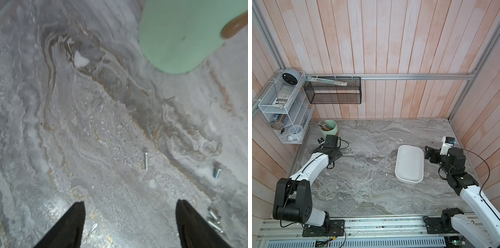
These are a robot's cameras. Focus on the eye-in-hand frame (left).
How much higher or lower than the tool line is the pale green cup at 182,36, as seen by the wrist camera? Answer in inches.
up 3.9 in
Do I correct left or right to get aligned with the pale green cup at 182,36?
right
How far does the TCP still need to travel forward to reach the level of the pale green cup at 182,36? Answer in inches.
approximately 3.7 in
